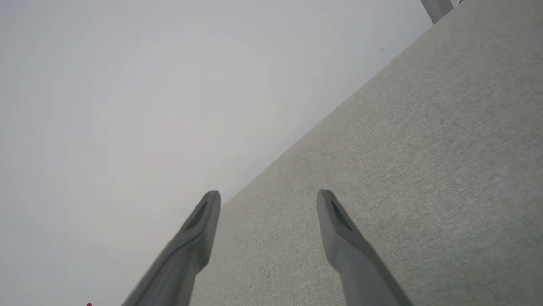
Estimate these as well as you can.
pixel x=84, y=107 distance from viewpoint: 543 millimeters
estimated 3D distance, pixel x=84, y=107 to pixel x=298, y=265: 607 millimeters
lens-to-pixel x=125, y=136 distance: 586 millimeters
